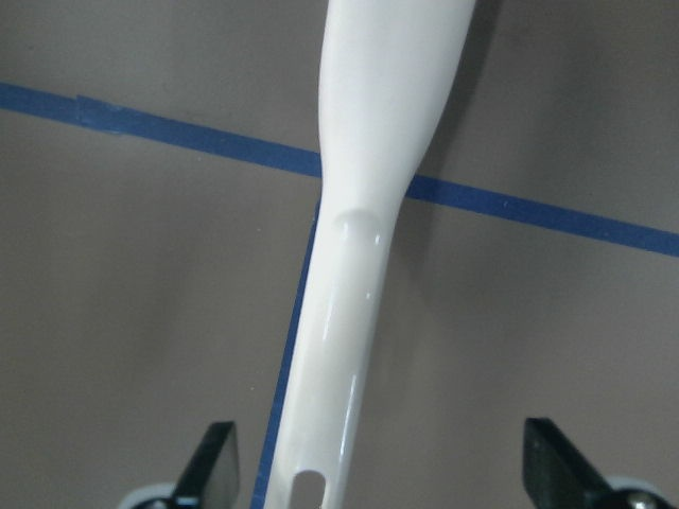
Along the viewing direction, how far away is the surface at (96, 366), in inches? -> ~9.0 inches
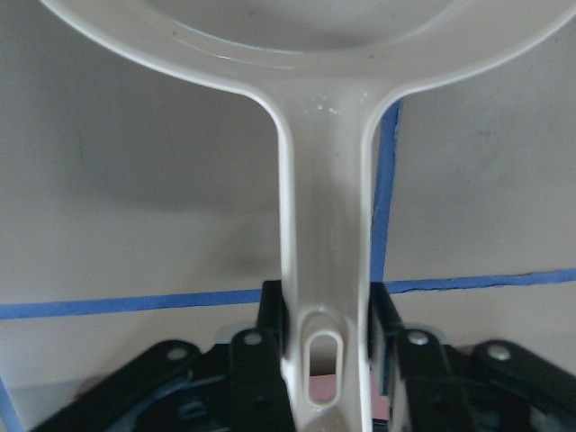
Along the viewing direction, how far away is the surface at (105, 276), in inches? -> ~8.9 inches
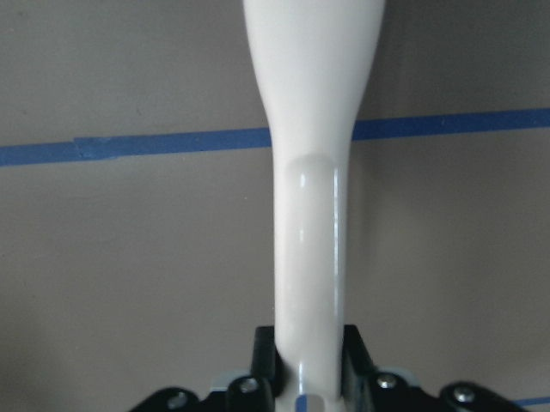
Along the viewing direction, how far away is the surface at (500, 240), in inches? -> ~9.1 inches
